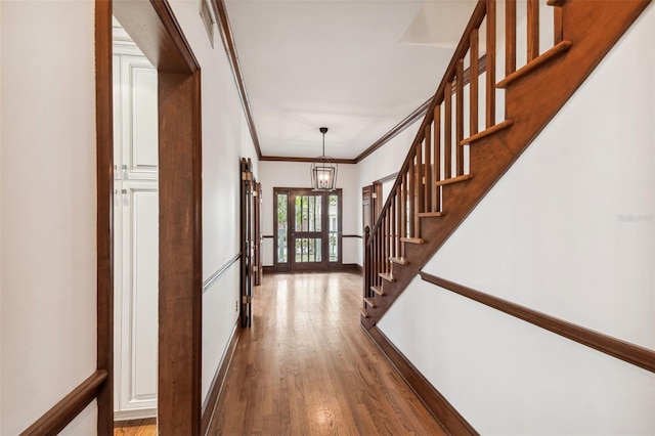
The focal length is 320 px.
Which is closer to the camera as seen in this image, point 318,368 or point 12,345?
point 12,345

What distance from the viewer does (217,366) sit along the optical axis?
2275mm

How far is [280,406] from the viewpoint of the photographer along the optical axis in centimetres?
213

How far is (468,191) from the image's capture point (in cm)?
171

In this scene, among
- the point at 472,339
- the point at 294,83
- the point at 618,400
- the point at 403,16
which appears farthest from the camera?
the point at 294,83

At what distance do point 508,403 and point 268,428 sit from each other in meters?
1.32

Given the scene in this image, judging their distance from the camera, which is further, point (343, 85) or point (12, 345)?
point (343, 85)

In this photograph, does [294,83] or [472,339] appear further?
[294,83]

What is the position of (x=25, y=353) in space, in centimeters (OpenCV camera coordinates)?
(-56, 25, 60)

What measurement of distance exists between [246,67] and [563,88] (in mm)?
2753

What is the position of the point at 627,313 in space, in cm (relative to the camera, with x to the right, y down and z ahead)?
(87, 28, 93)

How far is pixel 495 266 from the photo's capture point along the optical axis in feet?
4.90

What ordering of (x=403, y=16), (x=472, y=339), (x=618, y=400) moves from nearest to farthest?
(x=618, y=400) → (x=472, y=339) → (x=403, y=16)

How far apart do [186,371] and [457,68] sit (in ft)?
7.24

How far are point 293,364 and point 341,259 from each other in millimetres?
4970

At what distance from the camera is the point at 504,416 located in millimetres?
1433

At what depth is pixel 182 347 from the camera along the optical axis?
1609 mm

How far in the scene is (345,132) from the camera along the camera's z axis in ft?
17.8

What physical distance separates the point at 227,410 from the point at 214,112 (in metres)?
1.96

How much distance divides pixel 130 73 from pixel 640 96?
89.5 inches

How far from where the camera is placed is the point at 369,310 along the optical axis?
341cm

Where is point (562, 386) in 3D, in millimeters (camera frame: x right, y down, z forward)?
(846, 607, 1154)

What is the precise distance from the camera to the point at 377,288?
10.5ft
